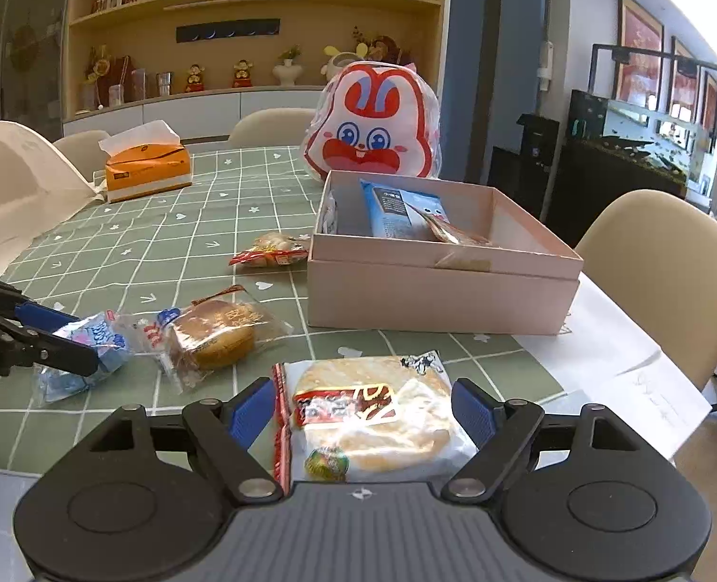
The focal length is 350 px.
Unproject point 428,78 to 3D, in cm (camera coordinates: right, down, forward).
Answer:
(31.1, -96.1, 138.0)

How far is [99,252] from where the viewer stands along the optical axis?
0.327 metres

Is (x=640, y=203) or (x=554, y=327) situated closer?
(x=554, y=327)

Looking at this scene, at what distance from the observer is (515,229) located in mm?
337

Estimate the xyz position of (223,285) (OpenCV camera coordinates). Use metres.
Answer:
(-0.113, -0.005, 0.286)

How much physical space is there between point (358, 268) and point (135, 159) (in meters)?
0.503

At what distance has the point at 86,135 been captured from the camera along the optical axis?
973 mm

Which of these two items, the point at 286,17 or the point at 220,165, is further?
the point at 286,17

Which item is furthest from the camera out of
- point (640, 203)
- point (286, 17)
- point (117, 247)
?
point (286, 17)

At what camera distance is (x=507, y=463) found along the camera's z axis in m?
0.062

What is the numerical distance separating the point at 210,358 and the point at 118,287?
0.510 ft

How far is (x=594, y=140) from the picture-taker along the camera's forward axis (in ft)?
5.476

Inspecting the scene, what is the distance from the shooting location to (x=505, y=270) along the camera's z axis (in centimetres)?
22.7

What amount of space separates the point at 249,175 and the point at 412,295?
494 millimetres

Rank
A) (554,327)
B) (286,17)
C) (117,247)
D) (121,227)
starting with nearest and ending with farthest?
(554,327)
(117,247)
(121,227)
(286,17)

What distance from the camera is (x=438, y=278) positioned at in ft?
0.751

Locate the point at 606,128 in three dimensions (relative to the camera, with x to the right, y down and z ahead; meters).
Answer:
(1.577, -1.053, 1.697)

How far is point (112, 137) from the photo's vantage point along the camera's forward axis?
0.460 metres

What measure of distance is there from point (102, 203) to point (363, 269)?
21.12 inches

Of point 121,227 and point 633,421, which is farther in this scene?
point 121,227

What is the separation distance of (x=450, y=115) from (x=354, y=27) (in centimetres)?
162.4

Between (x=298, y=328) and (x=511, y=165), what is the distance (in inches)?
90.76

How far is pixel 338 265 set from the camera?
8.81 inches
